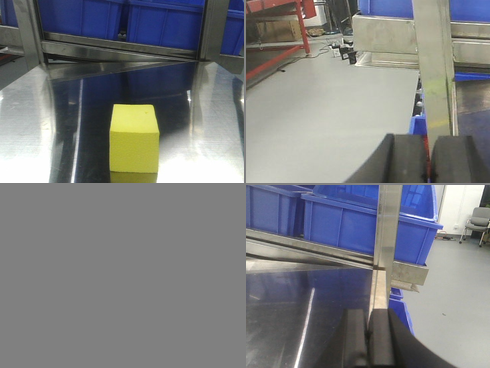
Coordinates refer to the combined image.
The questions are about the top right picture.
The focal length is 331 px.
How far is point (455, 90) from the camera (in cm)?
57.7
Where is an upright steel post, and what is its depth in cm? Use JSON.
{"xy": [433, 36], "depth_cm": 59.2}
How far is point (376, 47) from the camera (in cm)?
65.5
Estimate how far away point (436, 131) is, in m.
0.645
